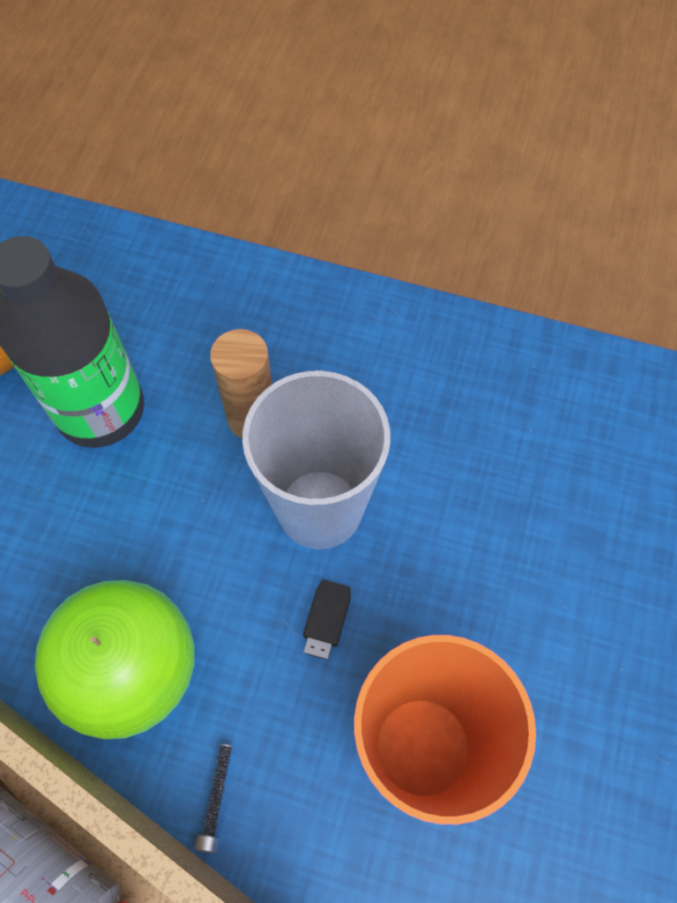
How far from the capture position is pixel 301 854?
0.450m

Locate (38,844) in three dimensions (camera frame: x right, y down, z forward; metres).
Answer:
(-0.137, 0.180, 0.391)

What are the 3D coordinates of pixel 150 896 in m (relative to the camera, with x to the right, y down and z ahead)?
(-0.097, 0.229, 0.439)

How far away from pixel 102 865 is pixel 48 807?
4.3 cm

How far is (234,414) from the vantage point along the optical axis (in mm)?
518

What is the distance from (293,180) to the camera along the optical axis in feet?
4.680

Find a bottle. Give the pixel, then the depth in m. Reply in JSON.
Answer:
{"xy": [66, 347], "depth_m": 0.445}

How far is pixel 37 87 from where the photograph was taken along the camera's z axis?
1509mm

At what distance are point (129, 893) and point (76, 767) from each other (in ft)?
0.230

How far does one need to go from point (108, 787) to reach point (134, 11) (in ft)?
5.015

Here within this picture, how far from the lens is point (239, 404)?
503 millimetres

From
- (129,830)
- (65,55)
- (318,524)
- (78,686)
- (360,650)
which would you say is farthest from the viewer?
(65,55)

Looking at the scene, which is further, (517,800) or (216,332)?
(216,332)

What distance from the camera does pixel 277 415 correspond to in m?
0.462

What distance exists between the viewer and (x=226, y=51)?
154.7 centimetres

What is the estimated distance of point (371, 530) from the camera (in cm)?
52.3

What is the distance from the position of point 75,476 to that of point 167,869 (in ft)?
0.814

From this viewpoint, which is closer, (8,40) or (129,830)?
(129,830)
